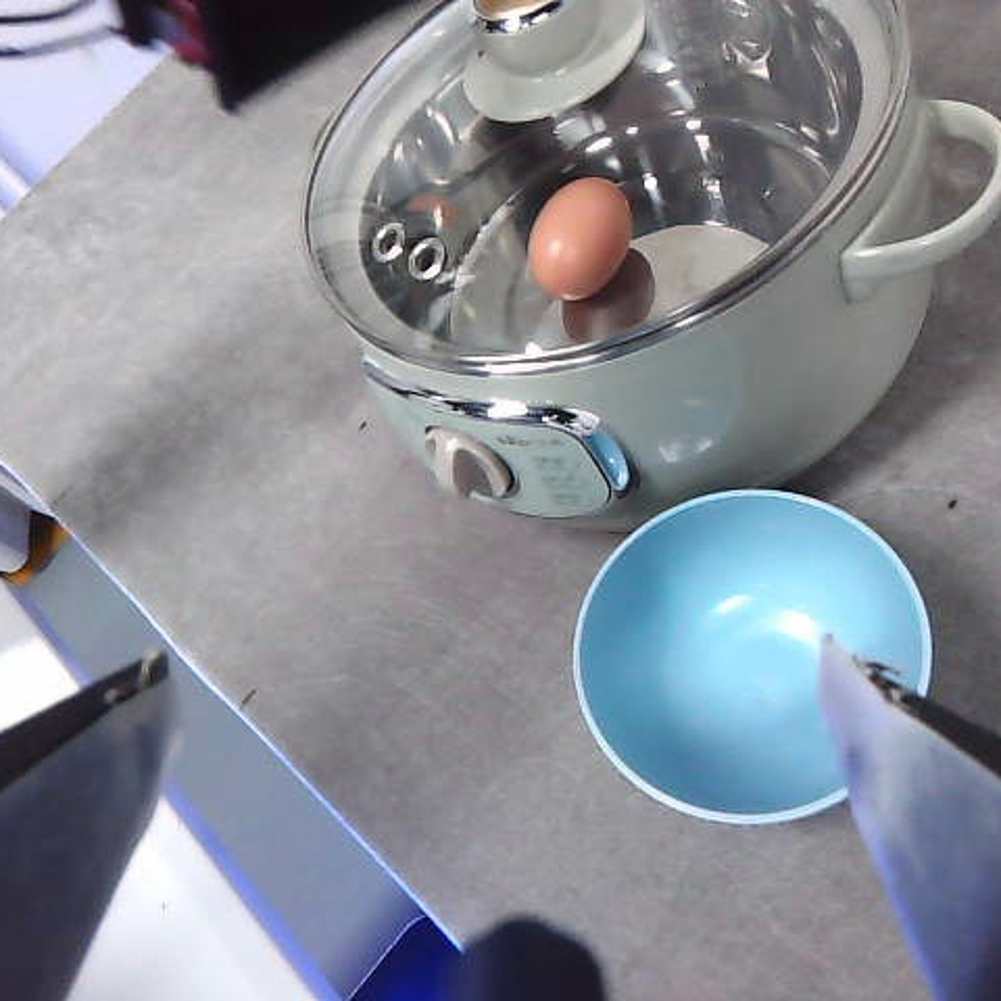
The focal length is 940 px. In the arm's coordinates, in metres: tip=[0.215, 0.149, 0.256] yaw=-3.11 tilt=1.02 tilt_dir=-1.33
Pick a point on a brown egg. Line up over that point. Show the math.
Brown egg: pixel (582, 228)
Spot straight below the gripper: (732, 963)
Offset right in the picture ≈ -0.014 m
Offset up in the picture ≈ 0.273 m
Picture right, in the arm's axes = (cos(yaw), sin(yaw)) = (cos(-3.11), sin(-3.11)) = (-1.000, -0.032)
Picture up, in the arm's axes = (-sin(yaw), cos(yaw)) = (0.032, -1.000)
Move = offset right × picture right + offset up × picture up = -0.014 × (-1.000, -0.032) + 0.273 × (0.032, -1.000) = (0.023, -0.273) m
Goal = tip + move = (0.215, 0.149) + (0.023, -0.273) = (0.238, -0.124) m
Distance to move = √(0.023² + (-0.273)²) = 0.274 m
Already lined up (within 0.02 m)? 0.274 ≥ 0.02, so no
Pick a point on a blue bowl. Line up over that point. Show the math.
Blue bowl: pixel (707, 614)
Spot straight below the gripper: (732, 963)
Offset right in the picture ≈ 0.010 m (measured in the arm's xy plane; from this camera angle, the point appears left of the landing spot)
Offset up in the picture ≈ 0.121 m
Picture right, in the arm's axes = (cos(yaw), sin(yaw)) = (cos(-3.11), sin(-3.11)) = (-1.000, -0.032)
Picture up, in the arm's axes = (-sin(yaw), cos(yaw)) = (0.032, -1.000)
Move = offset right × picture right + offset up × picture up = 0.010 × (-1.000, -0.032) + 0.121 × (0.032, -1.000) = (-0.006, -0.121) m
Goal = tip + move = (0.215, 0.149) + (-0.006, -0.121) = (0.209, 0.028) m
Distance to move = √((-0.006)² + (-0.121)²) = 0.121 m
Already lined up (within 0.02 m)? 0.121 ≥ 0.02, so no
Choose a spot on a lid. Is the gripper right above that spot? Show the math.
Lid: pixel (745, 115)
Spot straight below the gripper: (732, 963)
Offset right in the picture ≈ 0.060 m
Offset up in the picture ≈ 0.322 m
Picture right, in the arm's axes = (cos(yaw), sin(yaw)) = (cos(-3.11), sin(-3.11)) = (-1.000, -0.032)
Picture up, in the arm's axes = (-sin(yaw), cos(yaw)) = (0.032, -1.000)
Move = offset right × picture right + offset up × picture up = 0.060 × (-1.000, -0.032) + 0.322 × (0.032, -1.000) = (-0.050, -0.324) m
Goal = tip + move = (0.215, 0.149) + (-0.050, -0.324) = (0.165, -0.175) m
Distance to move = √((-0.050)² + (-0.324)²) = 0.328 m
Lined up (within 0.02 m)? 0.328 ≥ 0.02, so no
